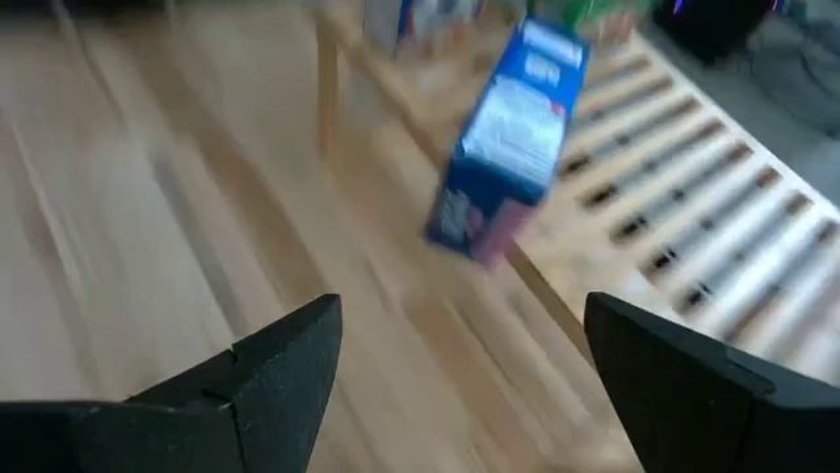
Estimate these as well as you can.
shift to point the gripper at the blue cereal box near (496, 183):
right by 17 mm, up by 15 mm
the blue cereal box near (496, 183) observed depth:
173 mm
